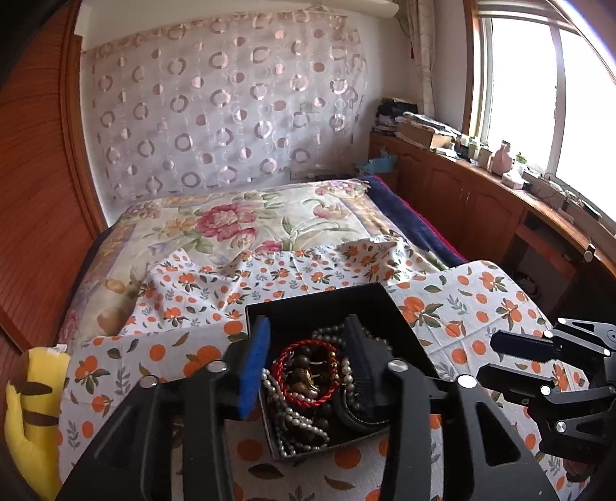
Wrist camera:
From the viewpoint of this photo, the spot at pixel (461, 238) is 126.3 cm away.
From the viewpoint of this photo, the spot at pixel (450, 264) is 77.3 cm away.
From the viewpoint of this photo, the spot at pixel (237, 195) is 114.8 cm away.
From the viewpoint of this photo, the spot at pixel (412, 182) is 158.6 cm away.
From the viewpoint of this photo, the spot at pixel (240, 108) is 148.4 cm away.
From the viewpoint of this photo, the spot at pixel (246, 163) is 177.9 cm away.
